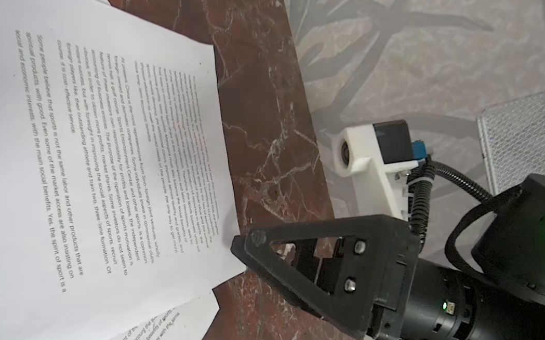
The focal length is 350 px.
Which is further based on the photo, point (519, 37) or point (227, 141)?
point (519, 37)

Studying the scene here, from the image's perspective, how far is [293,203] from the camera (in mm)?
472

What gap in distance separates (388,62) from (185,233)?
0.429 m

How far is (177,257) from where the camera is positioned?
26.3 cm

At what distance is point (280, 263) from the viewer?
0.695ft

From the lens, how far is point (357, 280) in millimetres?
209

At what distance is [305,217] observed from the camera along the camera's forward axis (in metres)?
0.497

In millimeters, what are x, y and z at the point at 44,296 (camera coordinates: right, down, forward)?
(-124, 65, 164)

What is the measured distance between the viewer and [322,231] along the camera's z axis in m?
0.216

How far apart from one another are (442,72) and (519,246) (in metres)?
0.369

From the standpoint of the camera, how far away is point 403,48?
1.888 feet

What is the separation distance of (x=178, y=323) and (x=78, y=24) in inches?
8.36

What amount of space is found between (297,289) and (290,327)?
222 millimetres

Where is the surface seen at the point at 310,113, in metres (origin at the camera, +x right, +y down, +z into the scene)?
(0.050, -0.076, 0.578)

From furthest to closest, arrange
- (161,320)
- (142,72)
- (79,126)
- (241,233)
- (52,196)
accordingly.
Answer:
(241,233) > (142,72) > (161,320) > (79,126) > (52,196)

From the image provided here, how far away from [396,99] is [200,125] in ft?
1.187

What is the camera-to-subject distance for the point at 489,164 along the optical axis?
455mm

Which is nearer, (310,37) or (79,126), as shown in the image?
(79,126)

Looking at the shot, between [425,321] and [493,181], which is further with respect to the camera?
[493,181]

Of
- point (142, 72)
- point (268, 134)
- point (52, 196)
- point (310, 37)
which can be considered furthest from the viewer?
point (310, 37)

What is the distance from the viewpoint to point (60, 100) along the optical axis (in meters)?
0.199

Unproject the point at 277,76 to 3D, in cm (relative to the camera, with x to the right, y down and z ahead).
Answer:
(0.0, -11.3, 49.7)

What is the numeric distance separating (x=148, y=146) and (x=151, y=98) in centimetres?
3.8
